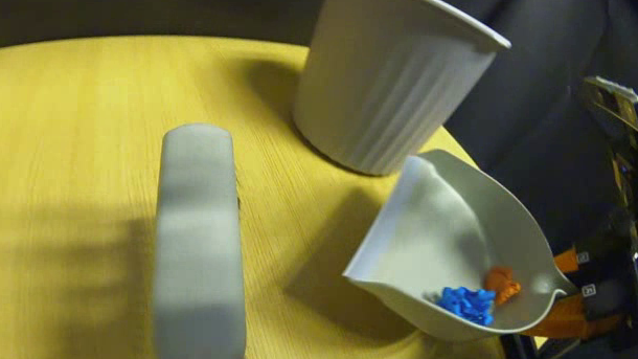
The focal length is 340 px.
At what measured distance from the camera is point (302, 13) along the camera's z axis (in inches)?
17.91

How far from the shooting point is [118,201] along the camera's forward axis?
7.13 inches

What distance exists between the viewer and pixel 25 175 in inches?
6.60

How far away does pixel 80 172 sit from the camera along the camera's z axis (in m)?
0.185

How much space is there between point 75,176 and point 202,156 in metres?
0.115

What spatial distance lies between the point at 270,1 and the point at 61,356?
0.509 meters

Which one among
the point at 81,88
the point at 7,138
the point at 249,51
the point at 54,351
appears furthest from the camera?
the point at 249,51

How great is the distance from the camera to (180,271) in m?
0.110

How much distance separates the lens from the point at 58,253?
0.461 feet

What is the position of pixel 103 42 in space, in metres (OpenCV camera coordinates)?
(-0.259, -0.219, 0.341)

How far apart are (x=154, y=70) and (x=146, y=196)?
209 mm

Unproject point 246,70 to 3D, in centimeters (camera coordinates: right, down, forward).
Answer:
(-7.9, -15.1, 38.4)

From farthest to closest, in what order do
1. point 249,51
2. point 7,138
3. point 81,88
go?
point 249,51 → point 81,88 → point 7,138

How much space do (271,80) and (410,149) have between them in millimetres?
190

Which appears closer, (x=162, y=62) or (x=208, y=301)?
(x=208, y=301)

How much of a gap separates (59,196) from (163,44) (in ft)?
1.001

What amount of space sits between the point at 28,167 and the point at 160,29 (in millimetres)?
326

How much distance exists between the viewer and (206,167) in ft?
0.464

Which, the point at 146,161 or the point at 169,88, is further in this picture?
the point at 169,88

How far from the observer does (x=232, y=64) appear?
38.6 centimetres

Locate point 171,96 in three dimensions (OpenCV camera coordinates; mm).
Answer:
(-137, -95, 294)

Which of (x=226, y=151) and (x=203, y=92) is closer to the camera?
(x=226, y=151)

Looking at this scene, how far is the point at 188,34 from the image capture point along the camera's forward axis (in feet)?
1.384
